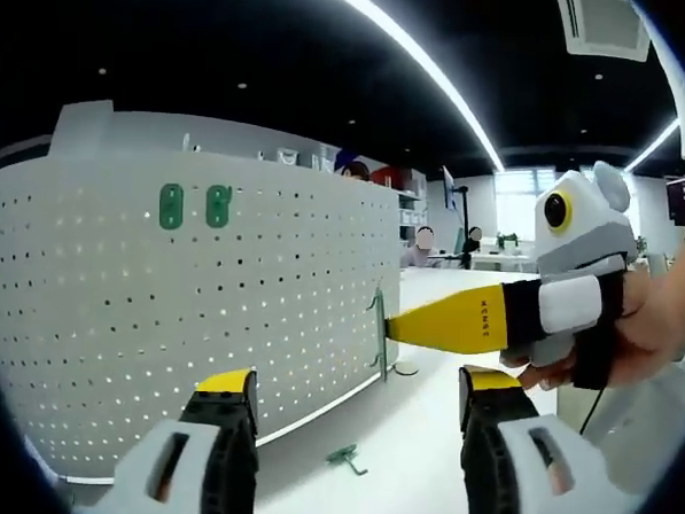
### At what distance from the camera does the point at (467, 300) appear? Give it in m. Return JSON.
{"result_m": 0.08}

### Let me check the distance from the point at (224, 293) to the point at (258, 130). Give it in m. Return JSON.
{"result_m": 3.15}

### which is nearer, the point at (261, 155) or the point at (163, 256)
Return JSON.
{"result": "point at (163, 256)"}

